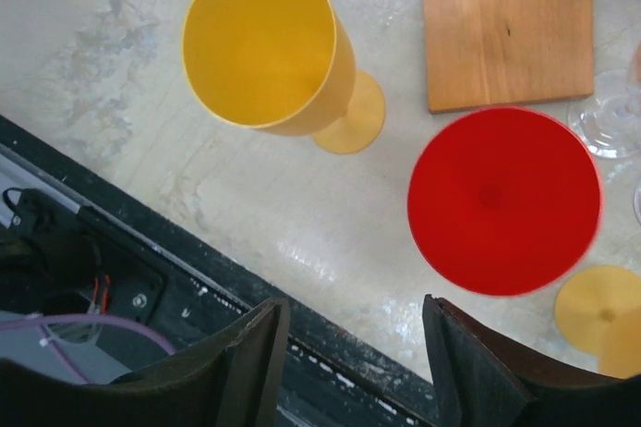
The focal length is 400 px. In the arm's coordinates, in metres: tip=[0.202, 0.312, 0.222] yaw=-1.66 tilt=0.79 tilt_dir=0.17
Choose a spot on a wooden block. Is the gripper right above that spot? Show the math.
Wooden block: at (508, 46)
Going straight down, the gripper lands at: (418, 243)
Error right in the picture ≈ 0.070 m
Error up in the picture ≈ 0.154 m
Picture right, in the arm's axes = (cos(yaw), sin(yaw)) = (cos(-1.66), sin(-1.66)) = (-0.089, -0.996)
Picture up, in the arm's axes = (-sin(yaw), cos(yaw)) = (0.996, -0.089)
Move = error right * picture right + error up * picture up = 0.070 * (-0.089, -0.996) + 0.154 * (0.996, -0.089) = (0.147, -0.083) m
New position = tip + move = (0.202, 0.312) + (0.147, -0.083) = (0.349, 0.229) m
Length of the move = sqrt(0.147^2 + (-0.083)^2) = 0.169 m
Lined up (within 0.02 m)? 0.169 >= 0.02, so no
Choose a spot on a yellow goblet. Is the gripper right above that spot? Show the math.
Yellow goblet: at (277, 80)
Going straight down, the gripper lands at: (418, 243)
Error right in the picture ≈ -0.087 m
Error up in the picture ≈ 0.120 m
Picture right, in the arm's axes = (cos(yaw), sin(yaw)) = (cos(-1.66), sin(-1.66)) = (-0.089, -0.996)
Picture up, in the arm's axes = (-sin(yaw), cos(yaw)) = (0.996, -0.089)
Move = error right * picture right + error up * picture up = -0.087 * (-0.089, -0.996) + 0.120 * (0.996, -0.089) = (0.127, 0.076) m
New position = tip + move = (0.202, 0.312) + (0.127, 0.076) = (0.329, 0.388) m
Length of the move = sqrt(0.127^2 + 0.076^2) = 0.148 m
Lined up (within 0.02 m)? 0.148 >= 0.02, so no
